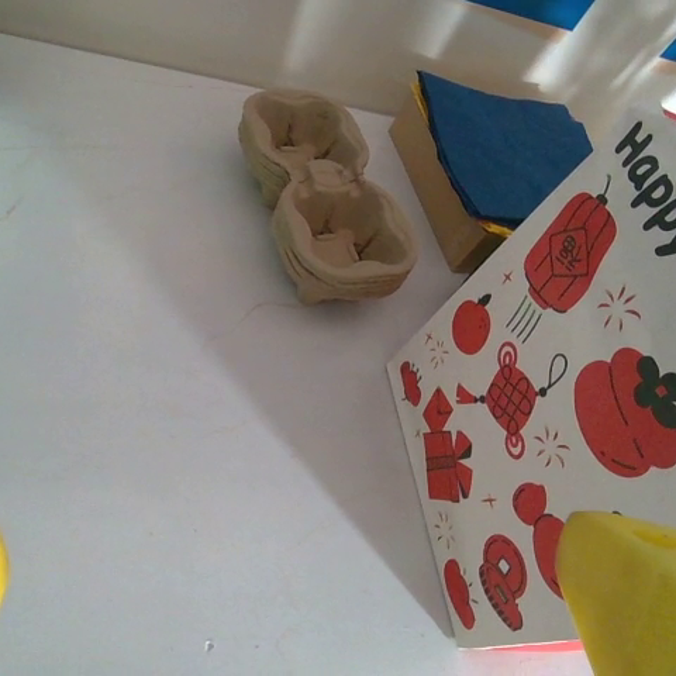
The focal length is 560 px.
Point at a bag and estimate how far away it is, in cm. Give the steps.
Position in the image: (559, 387)
Edges: (554, 192), (554, 641)
Apparent size = 641 - 192 = 449 px
Actual size ≈ 23.2 cm
Depth = focal length · actual size / apparent size = 560 · 23.2 / 449 = 28.9 cm
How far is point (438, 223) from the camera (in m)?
0.552
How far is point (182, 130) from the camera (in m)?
0.539
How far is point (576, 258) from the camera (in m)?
0.275
